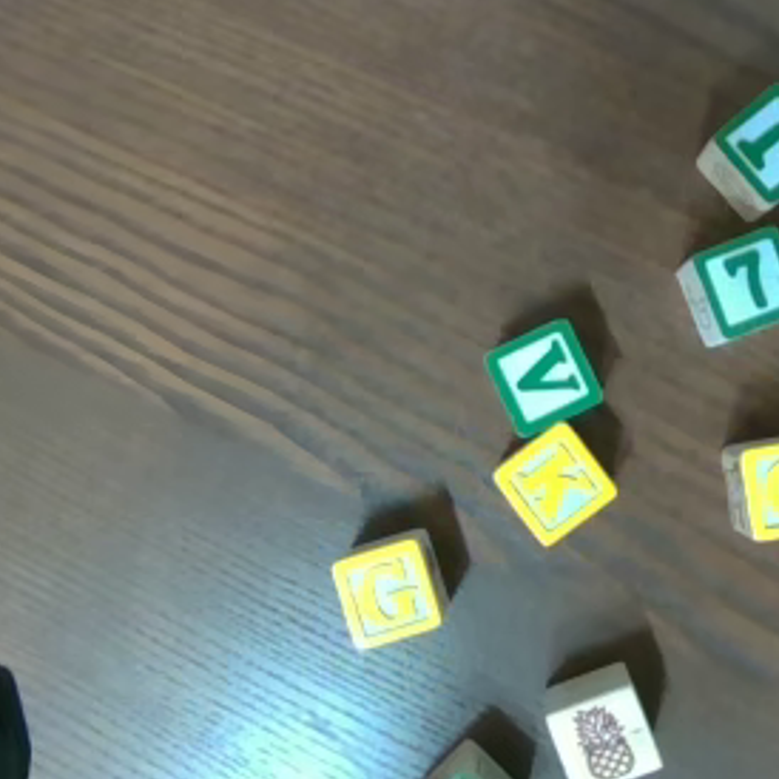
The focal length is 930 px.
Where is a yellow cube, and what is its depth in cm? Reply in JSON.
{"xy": [558, 490], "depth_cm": 29.9}
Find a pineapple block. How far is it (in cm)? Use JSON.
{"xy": [598, 720], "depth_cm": 29.7}
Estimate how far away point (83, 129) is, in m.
0.34
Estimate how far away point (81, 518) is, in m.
0.34
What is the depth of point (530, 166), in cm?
33.3
